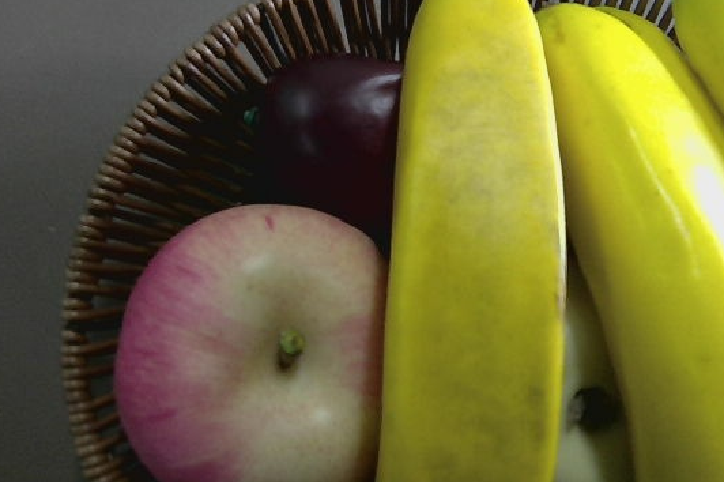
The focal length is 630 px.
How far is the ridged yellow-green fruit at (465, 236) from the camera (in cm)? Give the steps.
Physical size ≈ 3.7 cm
Edges: (393, 232), (563, 242)
Apparent size = √((563 − 393)² + (242 − 232)²) = 170 px
Depth = focal length × physical size ÷ apparent size = 630 × 3.7 ÷ 170 = 13.7 cm
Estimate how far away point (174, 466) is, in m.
0.144
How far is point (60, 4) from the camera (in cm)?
23.7
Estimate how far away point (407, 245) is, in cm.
13.9
